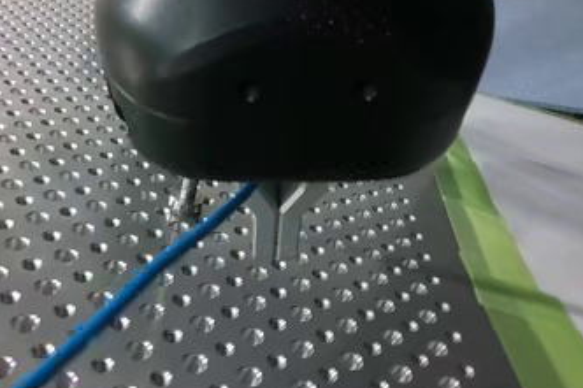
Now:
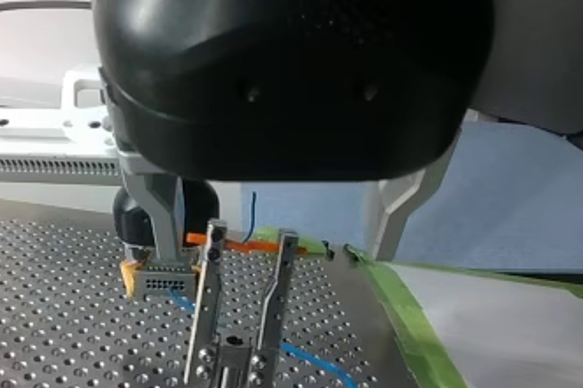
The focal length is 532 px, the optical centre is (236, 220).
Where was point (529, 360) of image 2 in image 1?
[543, 163]
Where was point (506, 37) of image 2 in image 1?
out of view
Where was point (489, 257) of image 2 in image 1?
[532, 91]
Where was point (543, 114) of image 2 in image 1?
out of view
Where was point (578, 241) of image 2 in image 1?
out of view
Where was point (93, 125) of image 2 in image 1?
out of view
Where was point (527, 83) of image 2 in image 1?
out of view
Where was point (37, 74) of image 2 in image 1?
out of view
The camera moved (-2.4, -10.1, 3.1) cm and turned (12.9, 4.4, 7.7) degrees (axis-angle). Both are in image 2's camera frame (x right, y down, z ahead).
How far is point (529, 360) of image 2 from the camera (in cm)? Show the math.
In image 1: (543, 163)
Lens distortion: small
Corrected for the turn = (543, 163) rotated by (-12.9, -4.4, -7.7) degrees = (487, 247)
Disparity in y = 247 - 360 = -113 px
Pixels from centre = 247 - 220 = 27 px
Depth = (focal length * move down - pixels from centre * move ahead) / disparity = (532 * (-10.1) - 27 * 3.1) / (-113) = (-5373.2 - 83.7) / (-113) = -5456.9 / (-113) = 48.3 cm
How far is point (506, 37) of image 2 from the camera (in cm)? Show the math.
In image 1: out of view, so can't triangulate
Estimated depth ~ 108.0 cm
